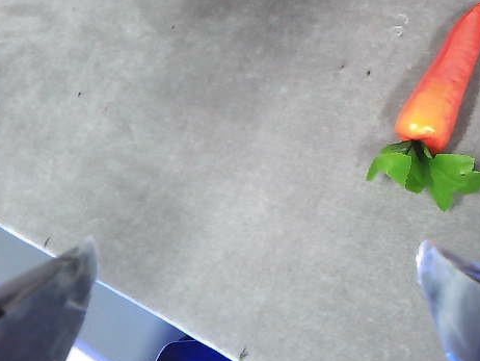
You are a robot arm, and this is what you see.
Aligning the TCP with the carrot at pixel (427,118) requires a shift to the right.
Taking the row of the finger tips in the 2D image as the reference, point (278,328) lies below it.
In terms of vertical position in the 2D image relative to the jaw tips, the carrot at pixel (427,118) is further up.
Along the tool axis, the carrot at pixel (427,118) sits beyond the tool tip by 8.1in.
